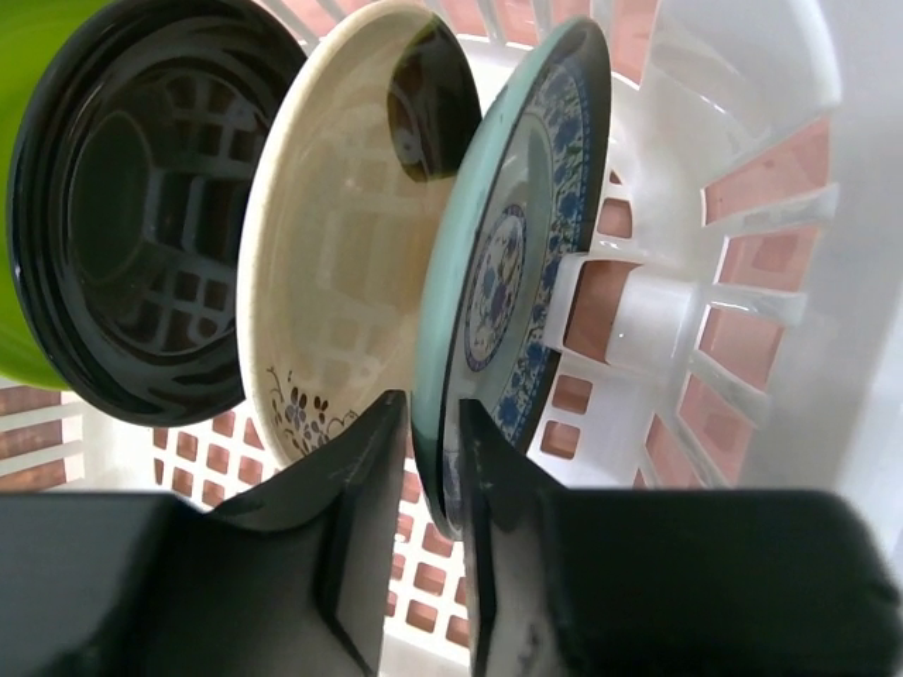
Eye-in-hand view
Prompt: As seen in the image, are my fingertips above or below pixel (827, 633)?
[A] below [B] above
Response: [B] above

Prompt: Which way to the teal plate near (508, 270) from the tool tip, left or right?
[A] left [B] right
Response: [B] right

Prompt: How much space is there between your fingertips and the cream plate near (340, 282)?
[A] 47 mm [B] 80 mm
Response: [A] 47 mm

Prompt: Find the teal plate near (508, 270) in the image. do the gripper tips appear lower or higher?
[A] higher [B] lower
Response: [B] lower

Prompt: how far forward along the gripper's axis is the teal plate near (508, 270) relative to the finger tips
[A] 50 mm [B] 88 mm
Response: [A] 50 mm

